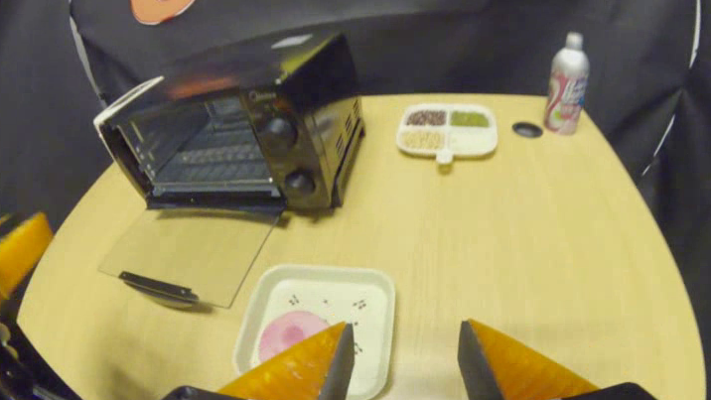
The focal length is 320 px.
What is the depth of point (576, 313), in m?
0.262
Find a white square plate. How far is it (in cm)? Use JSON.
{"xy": [358, 307], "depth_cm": 29.3}
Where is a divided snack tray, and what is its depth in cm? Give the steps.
Pixel: (447, 130)
Opposite edges: (397, 132), (497, 135)
Apparent size = √((497 − 397)² + (135 − 132)²) = 100 px
Actual size ≈ 15.7 cm
Distance from the camera = focal length × actual size ÷ apparent size = 320 × 15.7 ÷ 100 = 50.2 cm
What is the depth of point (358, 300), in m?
0.300
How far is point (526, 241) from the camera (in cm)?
33.4
